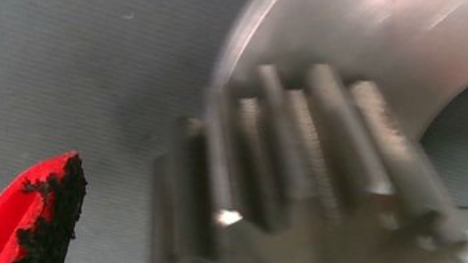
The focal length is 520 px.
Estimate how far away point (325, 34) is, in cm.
9.6
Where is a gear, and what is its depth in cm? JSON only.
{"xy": [309, 239], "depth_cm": 7.3}
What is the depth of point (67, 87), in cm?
10.2
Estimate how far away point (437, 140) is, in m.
0.118
